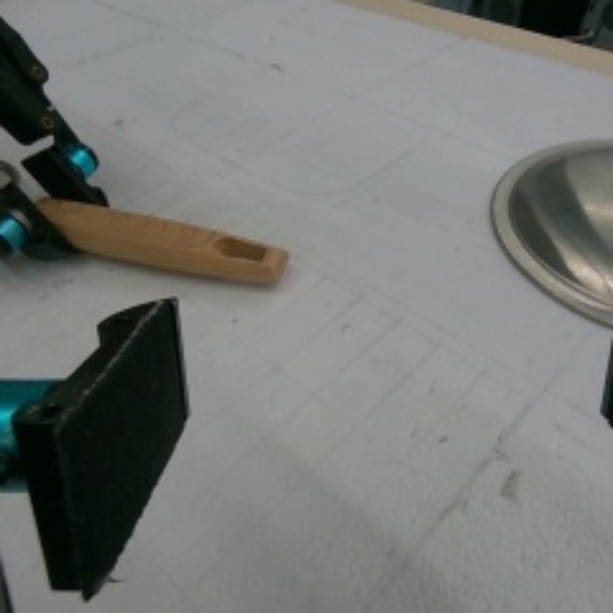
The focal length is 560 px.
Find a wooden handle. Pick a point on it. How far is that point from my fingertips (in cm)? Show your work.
Where the fingertips would meet: at (380, 338), depth ≈ 11.2 cm
Wooden handle: at (131, 236), depth ≈ 23.7 cm
Ahead = object depth - fingertip depth = 23.7 - 11.2 = 12.5 cm
Right of the fingertips ≈ -9.6 cm
Down from the fingertips ≈ -3.6 cm
Distance = √(ahead² + right² + down²) = √(12.5² + (-9.6)² + (-3.6)²) = 16.2 cm
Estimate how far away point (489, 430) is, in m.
0.183
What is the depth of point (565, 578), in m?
0.150
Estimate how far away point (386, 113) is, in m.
0.337
